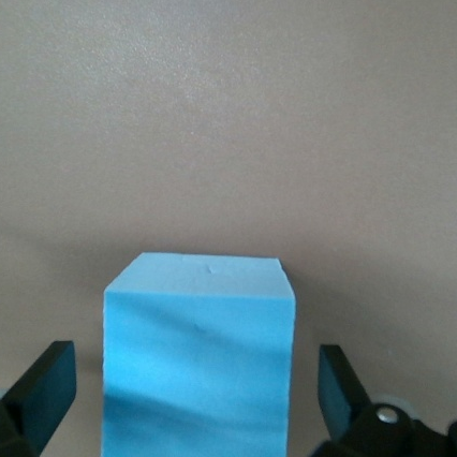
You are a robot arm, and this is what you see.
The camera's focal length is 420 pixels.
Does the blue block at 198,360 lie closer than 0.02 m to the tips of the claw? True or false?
False
